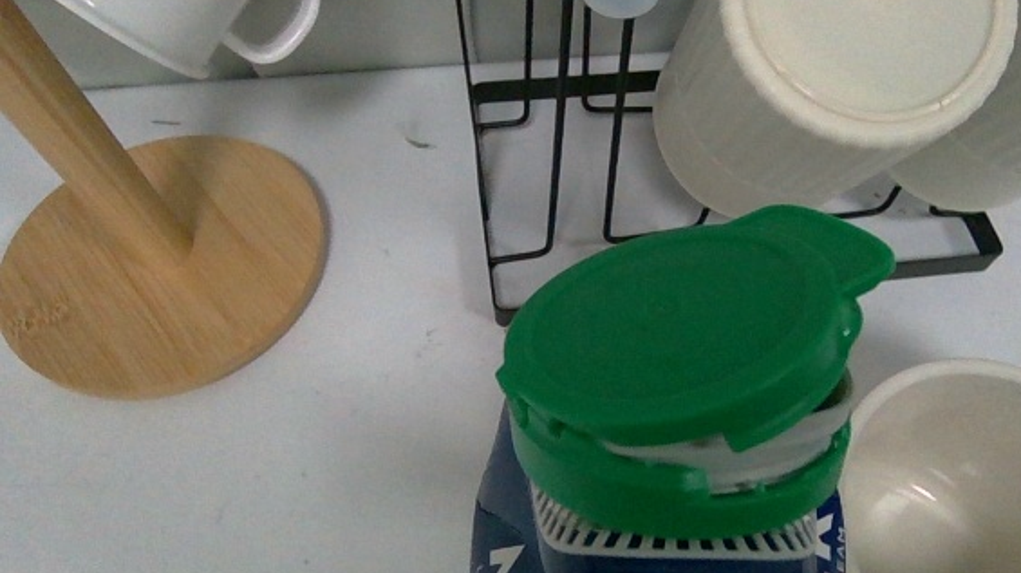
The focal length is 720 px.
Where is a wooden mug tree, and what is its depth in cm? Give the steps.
Position in the image: (154, 257)
Edge pixels: (25, 363), (156, 142)
Span in the image = sqrt((156 - 25)^2 + (363 - 142)^2) = 257 px
Physical span ≈ 10.7 cm
Distance from the camera = focal length * physical span / span in the image = 720 * 10.7 / 257 = 30.0 cm
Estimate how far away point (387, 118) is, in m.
0.35
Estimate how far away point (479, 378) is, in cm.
28.7
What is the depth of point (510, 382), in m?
0.07
